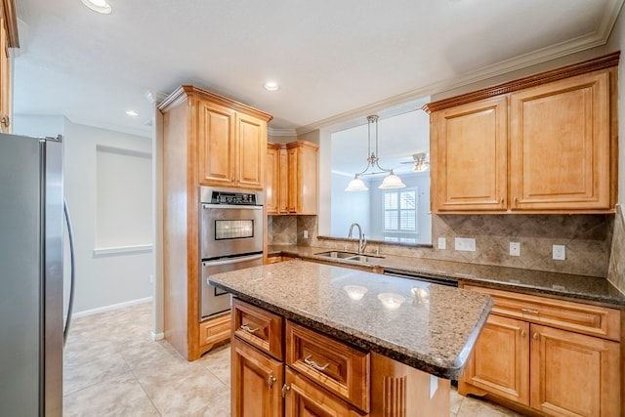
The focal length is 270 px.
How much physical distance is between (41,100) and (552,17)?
481 centimetres

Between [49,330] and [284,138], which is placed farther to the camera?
[284,138]

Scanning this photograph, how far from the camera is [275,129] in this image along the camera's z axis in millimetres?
4164

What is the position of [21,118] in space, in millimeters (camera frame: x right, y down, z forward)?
(-3687, -1140, 3363)

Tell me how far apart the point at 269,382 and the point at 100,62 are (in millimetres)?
2854

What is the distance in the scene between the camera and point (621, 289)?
160 centimetres

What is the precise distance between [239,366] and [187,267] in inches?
54.1

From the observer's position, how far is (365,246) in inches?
129

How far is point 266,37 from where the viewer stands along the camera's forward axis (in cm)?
198

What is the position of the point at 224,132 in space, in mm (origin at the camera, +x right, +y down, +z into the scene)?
(-897, -773, 2689)

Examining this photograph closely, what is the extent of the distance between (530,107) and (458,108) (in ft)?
1.64

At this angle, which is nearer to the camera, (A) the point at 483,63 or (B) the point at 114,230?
(A) the point at 483,63

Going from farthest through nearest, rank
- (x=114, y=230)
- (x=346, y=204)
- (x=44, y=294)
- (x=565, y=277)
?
(x=346, y=204)
(x=114, y=230)
(x=565, y=277)
(x=44, y=294)

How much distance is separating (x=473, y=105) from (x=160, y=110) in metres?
3.08

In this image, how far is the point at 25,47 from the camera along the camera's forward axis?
2.07m

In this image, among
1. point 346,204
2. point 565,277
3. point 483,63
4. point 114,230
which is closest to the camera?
point 565,277

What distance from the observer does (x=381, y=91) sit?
9.36ft

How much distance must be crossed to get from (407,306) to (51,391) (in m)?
1.50

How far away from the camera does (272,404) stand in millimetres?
1177

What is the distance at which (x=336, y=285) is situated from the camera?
142 cm

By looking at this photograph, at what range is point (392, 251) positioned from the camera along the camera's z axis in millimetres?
3082

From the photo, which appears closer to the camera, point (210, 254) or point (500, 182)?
point (500, 182)

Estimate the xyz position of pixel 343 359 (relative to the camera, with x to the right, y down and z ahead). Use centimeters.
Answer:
(11, 53, 94)
